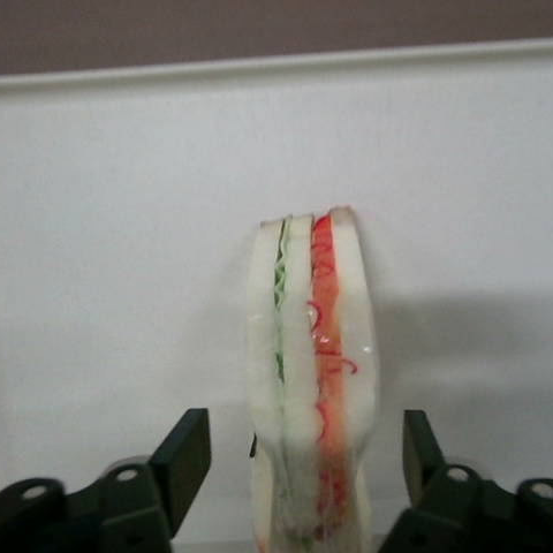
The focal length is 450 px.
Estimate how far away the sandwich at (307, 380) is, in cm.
16.0
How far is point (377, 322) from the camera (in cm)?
22.9
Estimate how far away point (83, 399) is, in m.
0.236
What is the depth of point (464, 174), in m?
0.220
